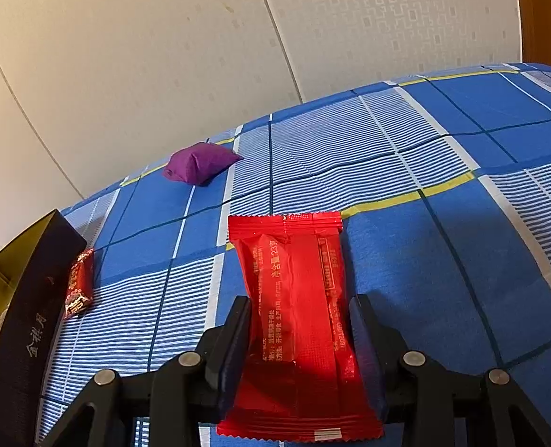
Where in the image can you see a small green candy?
I can't tell, because I don't see any small green candy.
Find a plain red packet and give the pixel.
<298, 314>
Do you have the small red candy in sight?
Yes.
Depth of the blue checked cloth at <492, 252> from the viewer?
11.5 centimetres.
